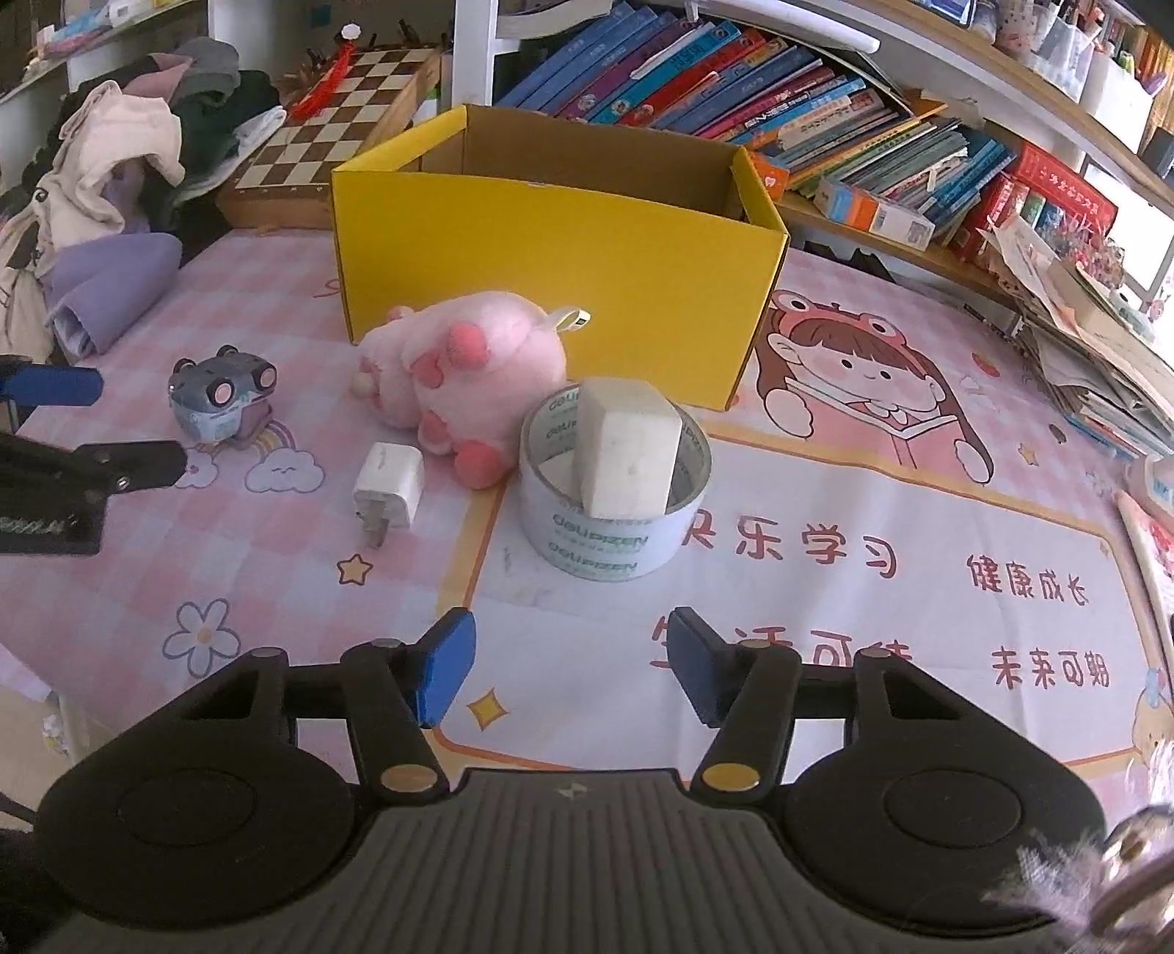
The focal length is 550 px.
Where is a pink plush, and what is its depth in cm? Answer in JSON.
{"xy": [463, 368], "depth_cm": 21.8}
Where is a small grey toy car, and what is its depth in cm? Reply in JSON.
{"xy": [221, 397], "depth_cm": 22.7}
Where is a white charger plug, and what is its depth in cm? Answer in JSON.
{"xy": [387, 489], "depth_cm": 22.2}
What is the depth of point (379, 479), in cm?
22.5
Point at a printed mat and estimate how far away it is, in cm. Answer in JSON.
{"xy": [844, 529], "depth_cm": 27.0}
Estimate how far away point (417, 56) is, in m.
0.464
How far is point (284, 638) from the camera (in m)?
0.200
